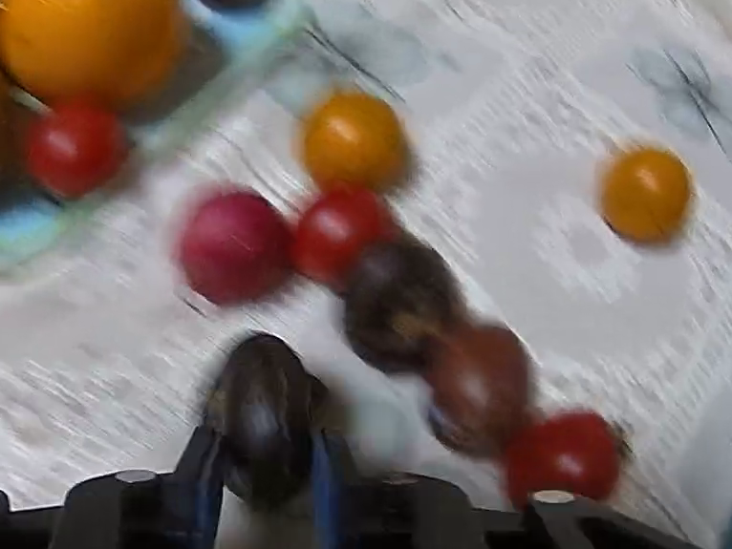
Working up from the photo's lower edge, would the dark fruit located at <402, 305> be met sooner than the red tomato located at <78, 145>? yes
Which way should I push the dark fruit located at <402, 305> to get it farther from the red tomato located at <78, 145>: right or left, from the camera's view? right
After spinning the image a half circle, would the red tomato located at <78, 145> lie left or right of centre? right
